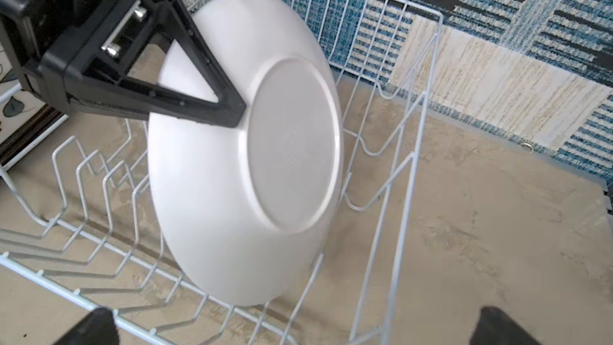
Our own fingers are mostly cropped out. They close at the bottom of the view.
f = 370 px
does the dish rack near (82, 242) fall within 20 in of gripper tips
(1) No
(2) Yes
2
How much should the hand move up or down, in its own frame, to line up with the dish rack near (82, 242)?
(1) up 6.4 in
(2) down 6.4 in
2
